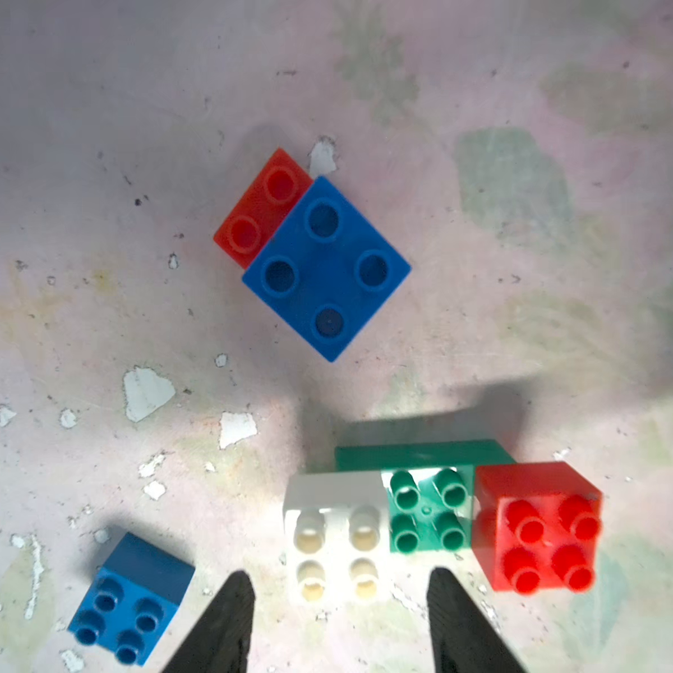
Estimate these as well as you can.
The gap between the jaw tips and the white brick seen at column 337, row 503 is about 1.9 centimetres.
In the tool frame, the blue brick seen at column 326, row 272 is offset from the fingertips by 0.3 centimetres to the left, 6.4 centimetres up and 3.1 centimetres forward.
